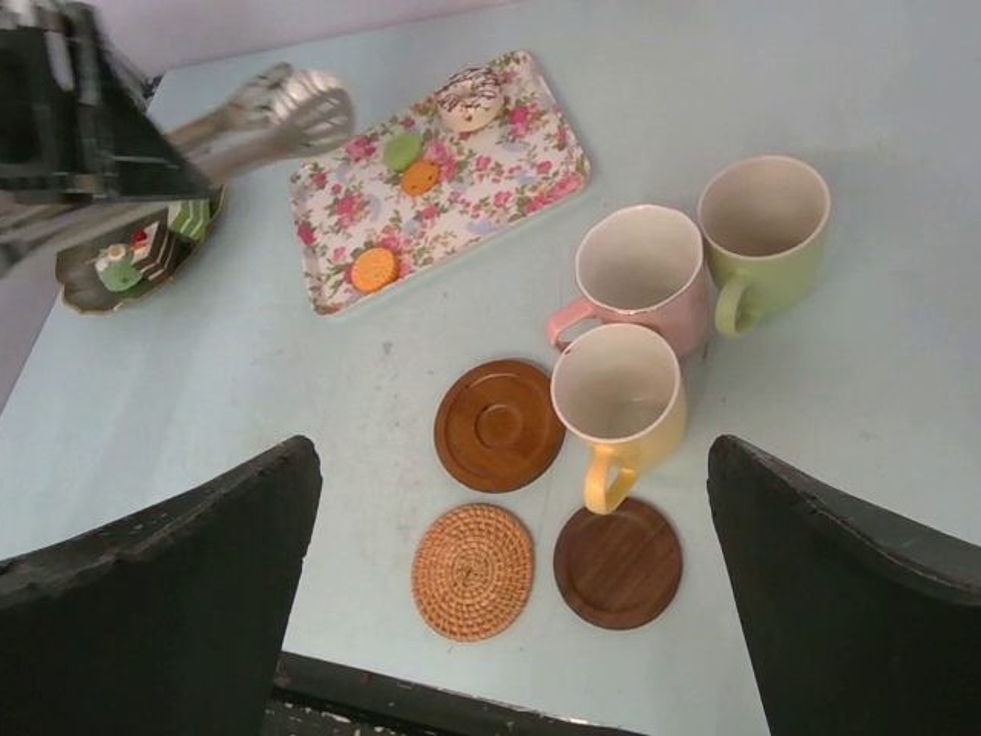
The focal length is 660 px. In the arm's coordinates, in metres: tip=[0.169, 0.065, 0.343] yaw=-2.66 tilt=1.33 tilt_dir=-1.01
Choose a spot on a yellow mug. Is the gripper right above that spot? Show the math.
Yellow mug: at (618, 379)
Where the gripper would land: (684, 598)
Error right in the image ≈ -0.023 m
Error up in the image ≈ 0.141 m
Image right, in the arm's axes = (cos(yaw), sin(yaw)) = (cos(-2.66), sin(-2.66)) = (-0.886, -0.463)
Image up, in the arm's axes = (-sin(yaw), cos(yaw)) = (0.463, -0.886)
Move = error right × image right + error up × image up = -0.023 × (-0.886, -0.463) + 0.141 × (0.463, -0.886) = (0.086, -0.114) m
Target = tip + move = (0.169, 0.065) + (0.086, -0.114) = (0.255, -0.049) m
Length of the move = √(0.086² + (-0.114)²) = 0.143 m
Lined up (within 0.02 m)? 0.143 ≥ 0.02, so no
